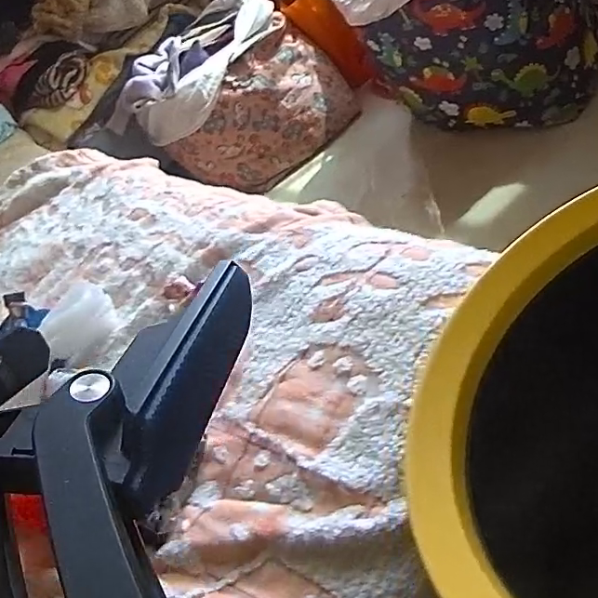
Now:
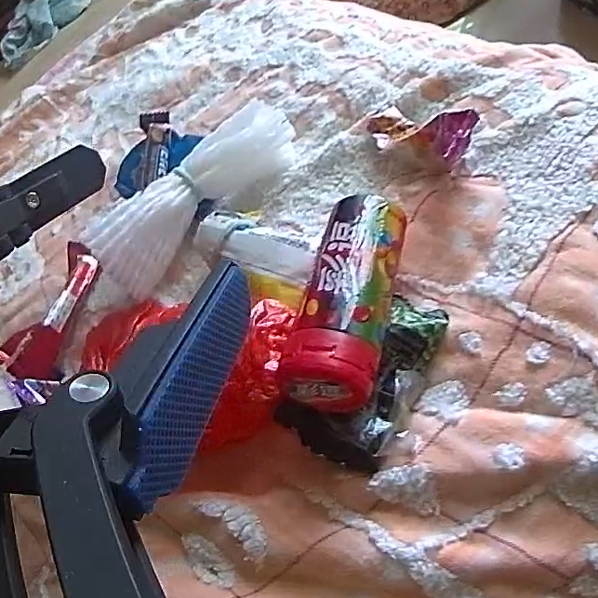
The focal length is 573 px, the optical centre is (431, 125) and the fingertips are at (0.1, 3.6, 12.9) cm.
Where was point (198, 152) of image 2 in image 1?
[45, 324]
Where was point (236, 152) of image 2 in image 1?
[71, 322]
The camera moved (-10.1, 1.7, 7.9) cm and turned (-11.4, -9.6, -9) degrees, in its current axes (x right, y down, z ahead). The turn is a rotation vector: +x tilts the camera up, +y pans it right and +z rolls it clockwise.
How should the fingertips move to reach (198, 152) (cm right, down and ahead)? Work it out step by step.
In image 1: (45, 324)
Lens distortion: too large to triangulate
Estimated depth ~ 31.1 cm
Right of the camera ~ -13.5 cm
Down from the camera ~ 1.5 cm
From the fingertips = (right, down, depth) - fingertips = (-13.5, 1.5, 31.1) - (0.1, 3.6, 12.9) = (-13.6, -2.1, 18.2) cm
Would closing now pinch that exact spot? no
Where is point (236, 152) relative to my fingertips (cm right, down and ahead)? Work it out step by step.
In image 1: (71, 322)
Lens distortion: too large to triangulate
Estimated depth ~ 31.3 cm
Right of the camera ~ -11.1 cm
Down from the camera ~ 1.5 cm
From the fingertips = (right, down, depth) - fingertips = (-11.1, 1.5, 31.3) - (0.1, 3.6, 12.9) = (-11.2, -2.1, 18.4) cm
Would closing now pinch that exact spot? no
